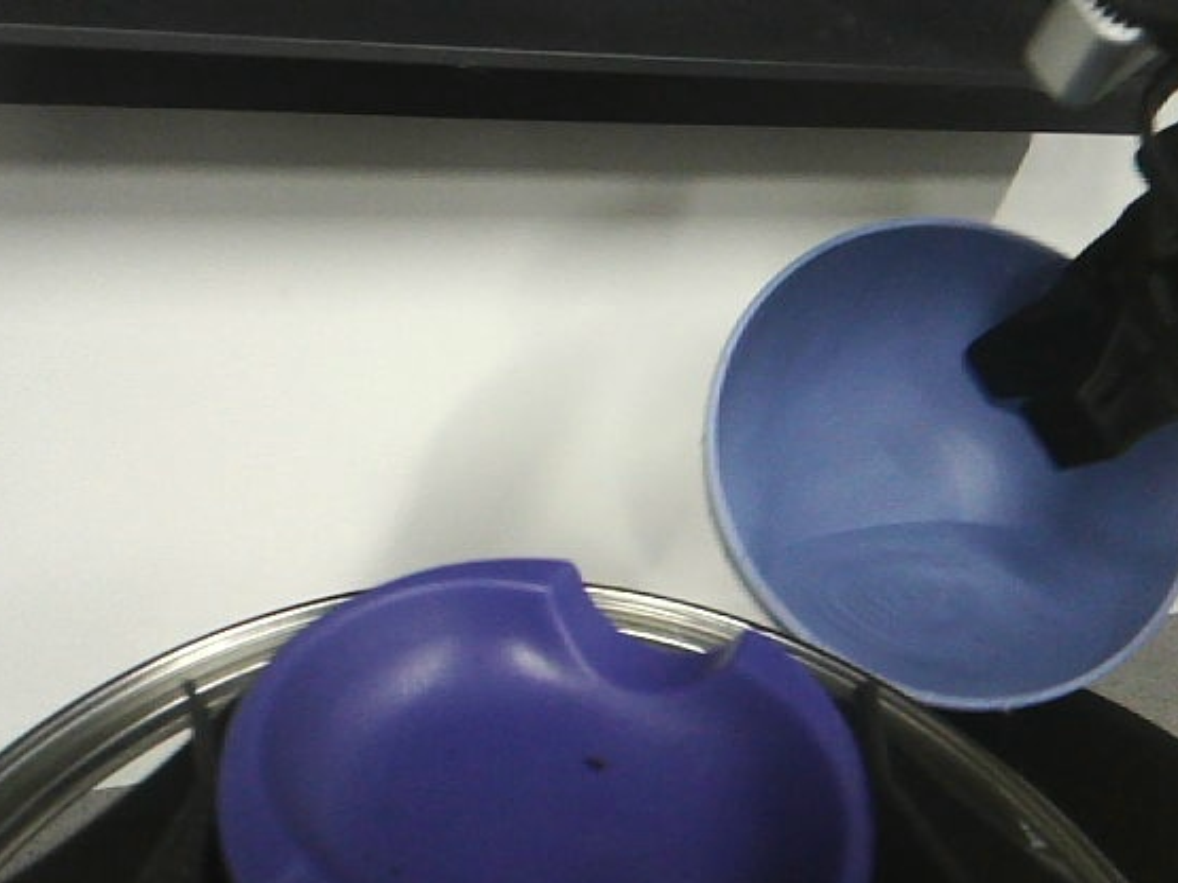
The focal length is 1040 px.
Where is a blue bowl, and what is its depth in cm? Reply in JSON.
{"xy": [894, 510], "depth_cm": 33.5}
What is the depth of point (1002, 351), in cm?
32.2
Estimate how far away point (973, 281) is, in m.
0.321
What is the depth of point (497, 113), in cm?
37.3
